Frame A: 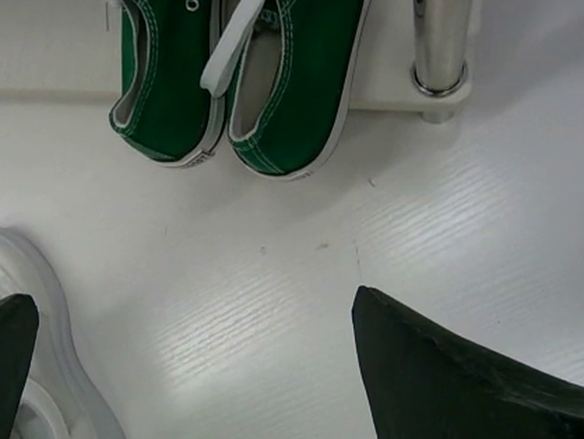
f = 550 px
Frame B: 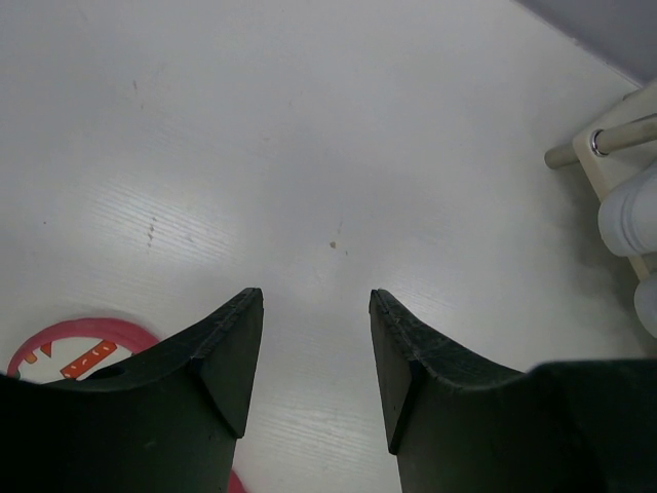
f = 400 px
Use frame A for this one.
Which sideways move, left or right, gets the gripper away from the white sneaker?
Right.
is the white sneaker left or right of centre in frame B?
Right.
